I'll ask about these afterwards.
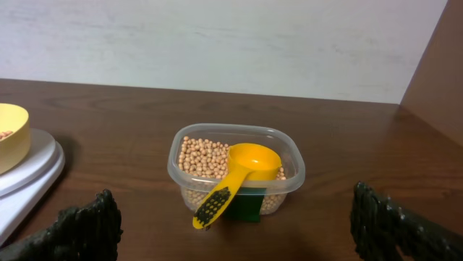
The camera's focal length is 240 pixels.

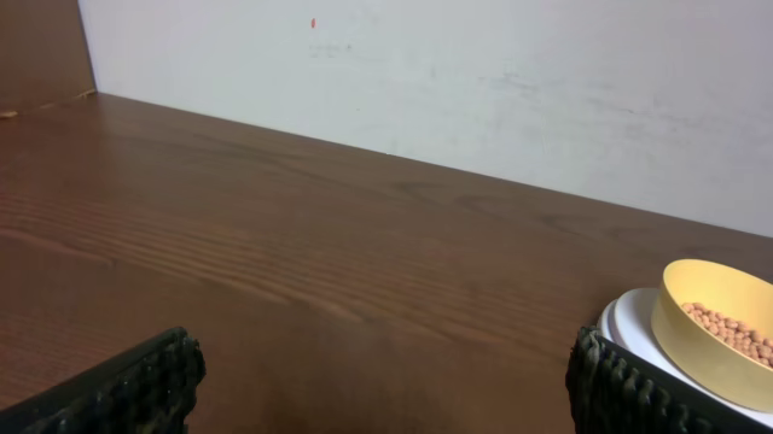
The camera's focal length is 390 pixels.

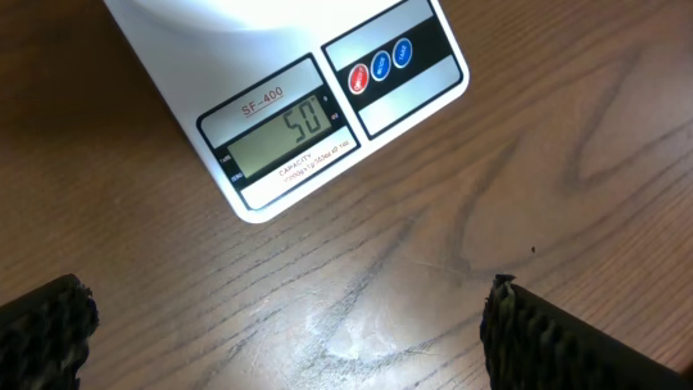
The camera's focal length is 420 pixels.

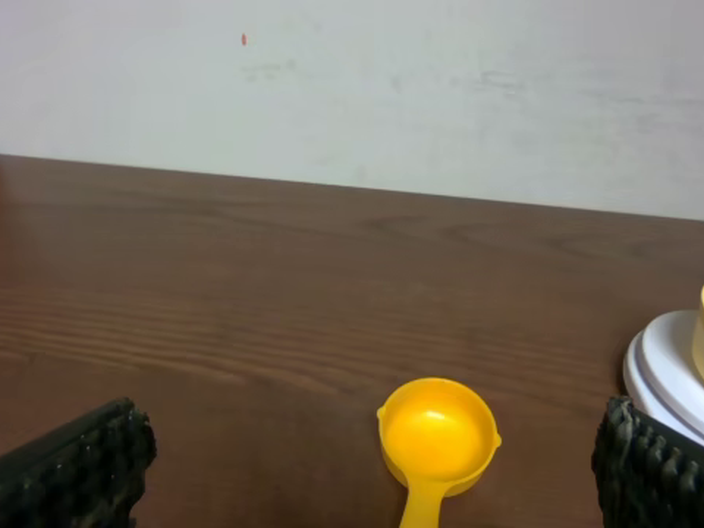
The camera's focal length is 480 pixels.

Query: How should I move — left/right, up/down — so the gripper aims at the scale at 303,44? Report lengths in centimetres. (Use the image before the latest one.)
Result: right: 0.5 cm / up: 3.2 cm
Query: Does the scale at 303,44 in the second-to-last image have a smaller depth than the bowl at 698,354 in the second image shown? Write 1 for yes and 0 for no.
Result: 1
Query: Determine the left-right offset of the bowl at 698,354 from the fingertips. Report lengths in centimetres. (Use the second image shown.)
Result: right: 21.0 cm
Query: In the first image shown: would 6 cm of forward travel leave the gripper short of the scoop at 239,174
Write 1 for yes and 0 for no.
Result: 1
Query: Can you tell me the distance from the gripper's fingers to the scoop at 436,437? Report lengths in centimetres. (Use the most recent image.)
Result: about 20.7 cm
